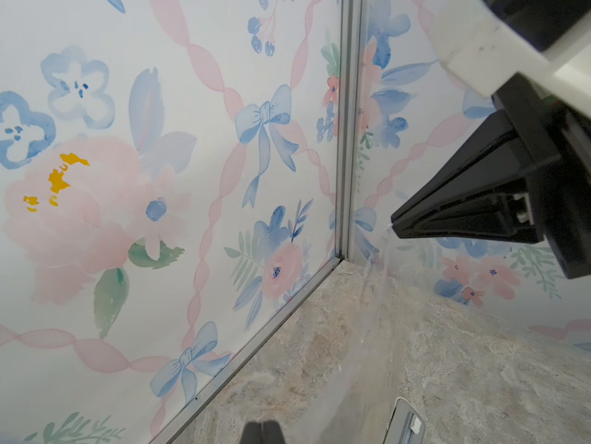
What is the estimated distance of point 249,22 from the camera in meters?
0.493

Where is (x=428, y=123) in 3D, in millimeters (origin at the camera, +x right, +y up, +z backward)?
(255, 177, -687)

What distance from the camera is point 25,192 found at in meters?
0.296

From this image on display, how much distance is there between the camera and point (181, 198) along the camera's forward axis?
455 millimetres

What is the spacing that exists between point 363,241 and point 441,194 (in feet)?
2.276

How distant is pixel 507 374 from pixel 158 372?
595 millimetres

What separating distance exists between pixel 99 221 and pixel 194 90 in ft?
0.667

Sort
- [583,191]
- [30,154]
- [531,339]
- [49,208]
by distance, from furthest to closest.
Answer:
[531,339] > [49,208] > [30,154] > [583,191]

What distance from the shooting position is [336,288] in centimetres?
78.2

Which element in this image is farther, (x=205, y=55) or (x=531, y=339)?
(x=531, y=339)

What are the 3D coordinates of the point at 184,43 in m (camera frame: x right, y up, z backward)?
(-0.142, 0.207, -0.412)

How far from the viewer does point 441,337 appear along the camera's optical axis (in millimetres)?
656

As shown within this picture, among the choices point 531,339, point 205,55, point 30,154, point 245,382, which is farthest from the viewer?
point 531,339

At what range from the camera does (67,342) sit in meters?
0.354

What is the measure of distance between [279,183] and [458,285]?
47.7cm

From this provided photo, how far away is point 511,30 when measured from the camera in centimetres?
12.3

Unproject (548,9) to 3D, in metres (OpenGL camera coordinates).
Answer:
(0.079, 0.063, -0.118)

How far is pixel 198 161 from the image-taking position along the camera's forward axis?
467 mm

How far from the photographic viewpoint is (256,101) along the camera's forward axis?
0.541 m

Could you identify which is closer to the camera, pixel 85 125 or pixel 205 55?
pixel 85 125

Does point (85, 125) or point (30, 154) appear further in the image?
point (85, 125)

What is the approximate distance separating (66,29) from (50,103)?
6.6cm

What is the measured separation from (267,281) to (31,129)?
0.477 meters
